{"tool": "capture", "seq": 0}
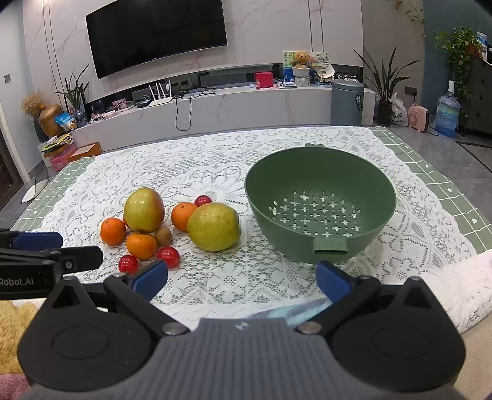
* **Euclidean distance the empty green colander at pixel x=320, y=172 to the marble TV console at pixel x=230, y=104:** 59.8 inches
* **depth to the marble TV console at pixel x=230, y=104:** 65.9 inches
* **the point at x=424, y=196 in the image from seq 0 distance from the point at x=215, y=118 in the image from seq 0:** 65.2 inches
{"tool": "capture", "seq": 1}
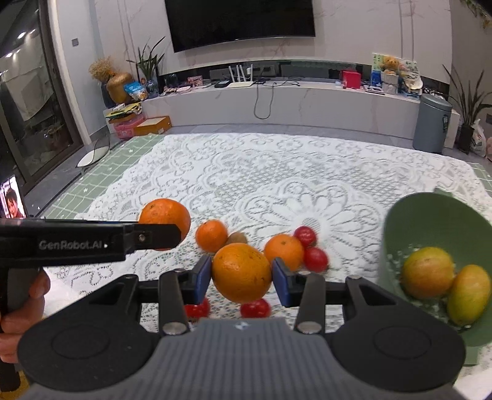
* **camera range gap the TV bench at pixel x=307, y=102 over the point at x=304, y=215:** 46.5 inches
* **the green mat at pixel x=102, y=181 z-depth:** 20.4 inches
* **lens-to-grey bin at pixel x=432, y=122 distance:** 41.1 inches
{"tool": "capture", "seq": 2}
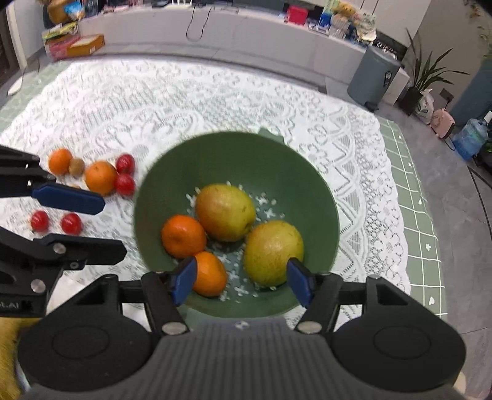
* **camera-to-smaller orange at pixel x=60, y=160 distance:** 10.3 inches
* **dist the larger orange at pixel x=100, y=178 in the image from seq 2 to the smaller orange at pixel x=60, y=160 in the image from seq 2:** 3.8 inches
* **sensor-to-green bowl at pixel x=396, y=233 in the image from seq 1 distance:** 8.9 inches
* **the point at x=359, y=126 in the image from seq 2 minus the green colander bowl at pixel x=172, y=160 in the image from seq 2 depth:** 8.4 inches
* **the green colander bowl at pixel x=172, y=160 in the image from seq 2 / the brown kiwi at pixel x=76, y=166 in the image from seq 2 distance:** 7.0 inches
